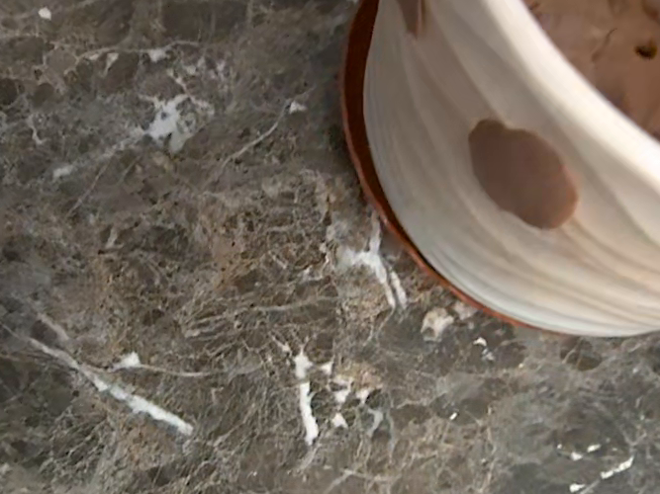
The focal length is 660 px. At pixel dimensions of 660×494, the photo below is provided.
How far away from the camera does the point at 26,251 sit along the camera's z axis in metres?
0.310

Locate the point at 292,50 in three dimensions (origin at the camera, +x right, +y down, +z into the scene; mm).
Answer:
(-20, -94, 348)

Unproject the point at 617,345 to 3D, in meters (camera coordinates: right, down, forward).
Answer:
(0.137, 0.045, 0.323)

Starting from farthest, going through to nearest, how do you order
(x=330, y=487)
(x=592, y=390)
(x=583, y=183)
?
(x=592, y=390) > (x=330, y=487) > (x=583, y=183)

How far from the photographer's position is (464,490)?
299 mm

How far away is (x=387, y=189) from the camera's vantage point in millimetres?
290

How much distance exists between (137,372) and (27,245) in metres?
0.078

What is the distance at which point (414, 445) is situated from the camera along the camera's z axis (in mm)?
302

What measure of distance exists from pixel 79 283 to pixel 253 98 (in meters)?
0.121

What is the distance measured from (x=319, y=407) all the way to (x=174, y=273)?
90 mm

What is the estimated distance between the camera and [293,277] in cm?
31.8

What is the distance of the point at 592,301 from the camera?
0.227m

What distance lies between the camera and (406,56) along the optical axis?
21.7cm

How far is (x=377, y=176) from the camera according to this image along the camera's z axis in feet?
1.001

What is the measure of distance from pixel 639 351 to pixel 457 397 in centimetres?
9.2

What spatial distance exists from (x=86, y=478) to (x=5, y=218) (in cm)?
12.1

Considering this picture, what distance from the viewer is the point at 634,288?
0.204 meters

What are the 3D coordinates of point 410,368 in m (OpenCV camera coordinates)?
(0.037, 0.054, 0.311)

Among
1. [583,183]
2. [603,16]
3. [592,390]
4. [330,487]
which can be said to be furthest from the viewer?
[592,390]

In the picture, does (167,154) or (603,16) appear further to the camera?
(167,154)

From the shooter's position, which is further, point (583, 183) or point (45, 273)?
point (45, 273)

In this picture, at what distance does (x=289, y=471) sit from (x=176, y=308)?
0.088 meters

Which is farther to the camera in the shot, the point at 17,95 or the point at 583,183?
the point at 17,95
